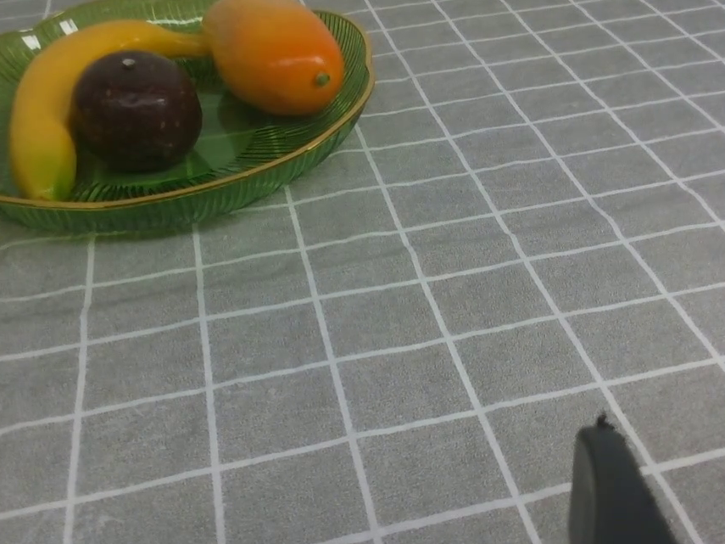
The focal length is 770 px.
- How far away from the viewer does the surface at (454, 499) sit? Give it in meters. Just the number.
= 0.251
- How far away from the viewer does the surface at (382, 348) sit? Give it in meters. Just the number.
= 0.308
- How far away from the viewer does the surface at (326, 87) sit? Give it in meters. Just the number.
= 0.421
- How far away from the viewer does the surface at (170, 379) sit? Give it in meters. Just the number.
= 0.302
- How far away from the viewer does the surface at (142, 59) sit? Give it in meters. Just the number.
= 0.409
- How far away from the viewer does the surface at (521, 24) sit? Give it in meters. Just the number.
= 0.549
